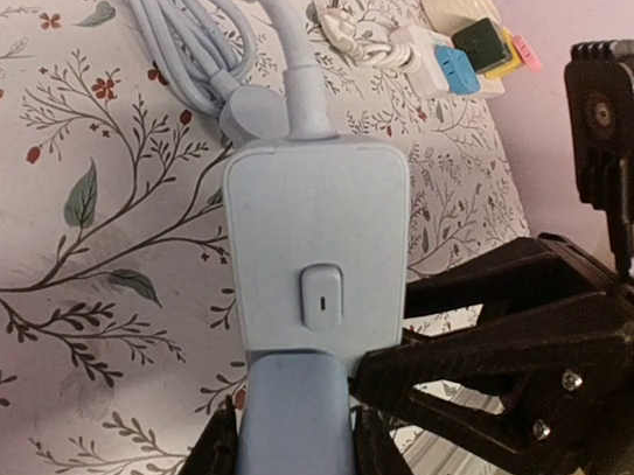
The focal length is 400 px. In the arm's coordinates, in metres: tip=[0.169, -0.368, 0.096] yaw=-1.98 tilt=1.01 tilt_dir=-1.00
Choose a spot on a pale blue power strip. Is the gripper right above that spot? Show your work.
Pale blue power strip: pixel (314, 231)
Where the gripper would land: (160, 395)
Error right in the image: about -0.010 m (measured in the arm's xy plane; from this camera angle, the point appears right of the landing spot)
Error up in the image: about 0.047 m
Image right, in the arm's axes = (cos(yaw), sin(yaw)) = (cos(-1.98), sin(-1.98)) = (-0.398, -0.917)
Image up, in the arm's axes = (-sin(yaw), cos(yaw)) = (0.917, -0.398)
Move = error right * image right + error up * image up = -0.010 * (-0.398, -0.917) + 0.047 * (0.917, -0.398) = (0.047, -0.010) m
Goal = tip + move = (0.169, -0.368) + (0.047, -0.010) = (0.216, -0.378) m
Distance to move = sqrt(0.047^2 + (-0.010)^2) = 0.048 m
Lined up (within 0.02 m)? 0.048 >= 0.02, so no
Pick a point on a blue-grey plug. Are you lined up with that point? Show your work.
Blue-grey plug: pixel (292, 424)
Where the gripper would land: (160, 395)
Error right in the image: about -0.011 m (measured in the arm's xy plane; from this camera angle, the point appears right of the landing spot)
Error up in the image: about 0.004 m
Image right, in the arm's axes = (cos(yaw), sin(yaw)) = (cos(-1.98), sin(-1.98)) = (-0.398, -0.917)
Image up, in the arm's axes = (-sin(yaw), cos(yaw)) = (0.917, -0.398)
Move = error right * image right + error up * image up = -0.011 * (-0.398, -0.917) + 0.004 * (0.917, -0.398) = (0.008, 0.008) m
Goal = tip + move = (0.169, -0.368) + (0.008, 0.008) = (0.177, -0.360) m
Distance to move = sqrt(0.008^2 + 0.008^2) = 0.011 m
Lined up (within 0.02 m)? 0.011 < 0.02, so yes
